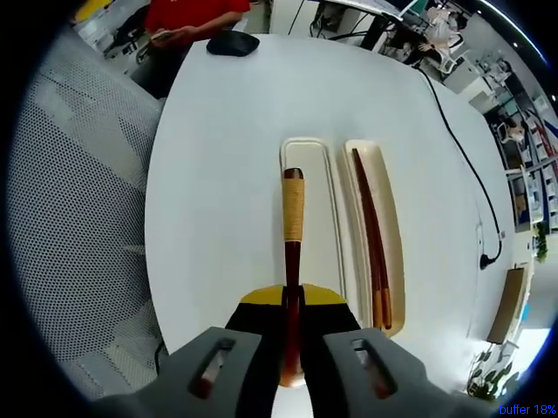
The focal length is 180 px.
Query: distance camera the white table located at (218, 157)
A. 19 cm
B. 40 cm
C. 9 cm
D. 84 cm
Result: A. 19 cm
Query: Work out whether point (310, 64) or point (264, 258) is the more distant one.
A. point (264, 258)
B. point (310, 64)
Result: B. point (310, 64)
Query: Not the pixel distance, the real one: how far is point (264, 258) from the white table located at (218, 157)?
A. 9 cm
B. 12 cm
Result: B. 12 cm
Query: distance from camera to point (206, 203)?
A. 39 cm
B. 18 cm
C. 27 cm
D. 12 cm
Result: B. 18 cm
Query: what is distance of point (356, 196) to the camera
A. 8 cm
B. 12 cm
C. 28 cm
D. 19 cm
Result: D. 19 cm
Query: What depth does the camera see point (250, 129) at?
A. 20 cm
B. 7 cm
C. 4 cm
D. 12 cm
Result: A. 20 cm
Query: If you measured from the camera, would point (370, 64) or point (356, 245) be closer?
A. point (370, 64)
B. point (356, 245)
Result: B. point (356, 245)
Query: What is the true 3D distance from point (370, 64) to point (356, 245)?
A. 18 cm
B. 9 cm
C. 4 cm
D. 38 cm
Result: D. 38 cm
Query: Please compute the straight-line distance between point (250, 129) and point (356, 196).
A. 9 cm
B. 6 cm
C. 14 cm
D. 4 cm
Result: C. 14 cm
